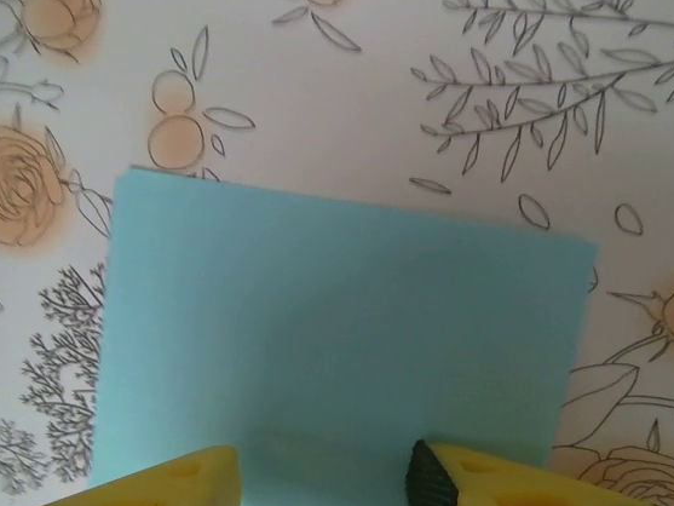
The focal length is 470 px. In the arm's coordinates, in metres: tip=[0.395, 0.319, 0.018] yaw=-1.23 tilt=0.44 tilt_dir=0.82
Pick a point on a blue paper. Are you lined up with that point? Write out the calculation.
Blue paper: pixel (317, 334)
Spot straight below the gripper: (334, 457)
Error right in the picture ≈ -0.003 m
Error up in the picture ≈ 0.025 m
Picture right, in the arm's axes = (cos(yaw), sin(yaw)) = (cos(-1.23), sin(-1.23)) = (0.334, -0.942)
Picture up, in the arm's axes = (-sin(yaw), cos(yaw)) = (0.942, 0.334)
Move = error right * picture right + error up * picture up = -0.003 * (0.334, -0.942) + 0.025 * (0.942, 0.334) = (0.023, 0.011) m
Target = tip + move = (0.395, 0.319) + (0.023, 0.011) = (0.418, 0.330) m
Length of the move = sqrt(0.023^2 + 0.011^2) = 0.025 m
Lined up (within 0.02 m)? 0.025 >= 0.02, so no
